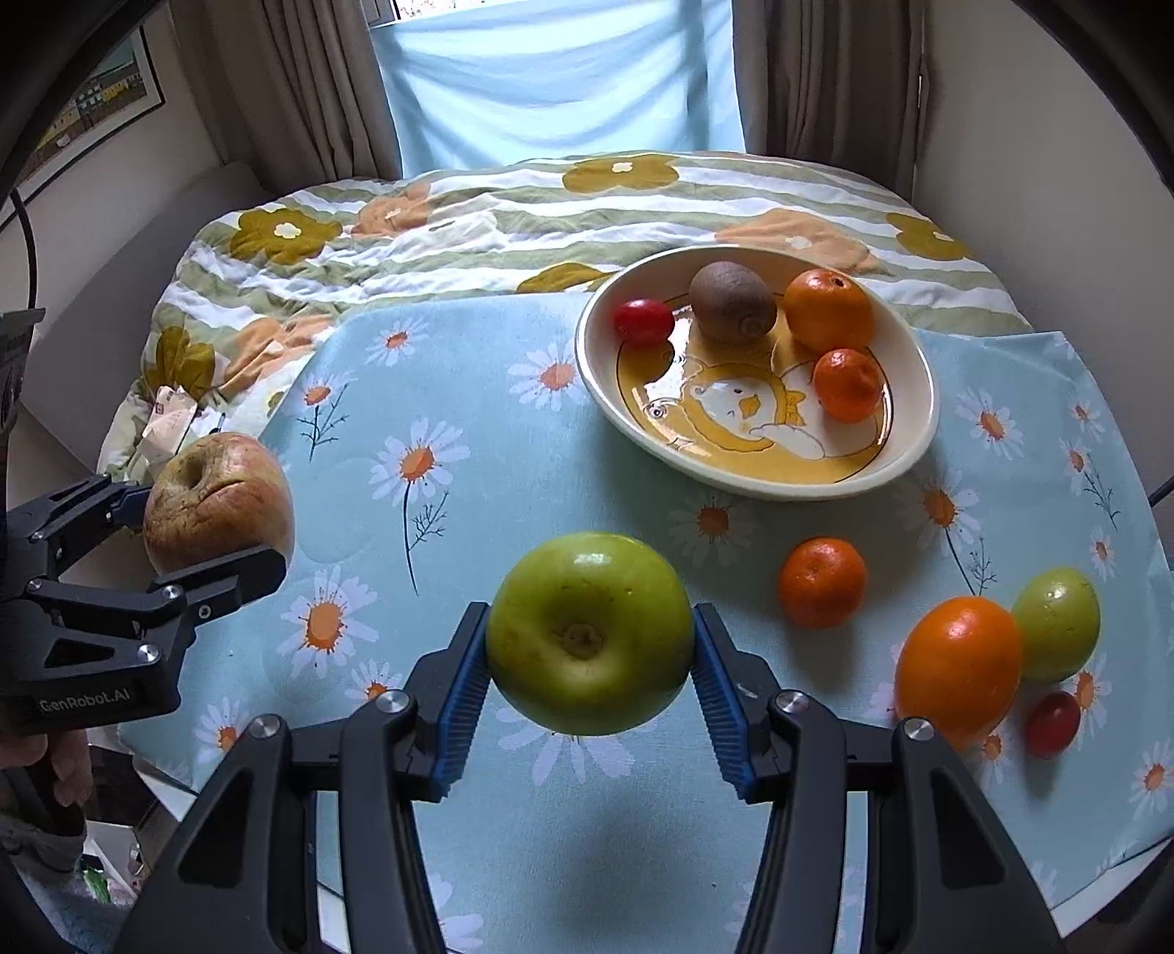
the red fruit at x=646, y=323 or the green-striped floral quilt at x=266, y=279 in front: red fruit
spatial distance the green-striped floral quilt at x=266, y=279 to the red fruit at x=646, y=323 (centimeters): 101.0
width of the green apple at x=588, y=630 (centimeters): 4.7
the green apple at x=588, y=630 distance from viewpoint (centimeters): 9.4
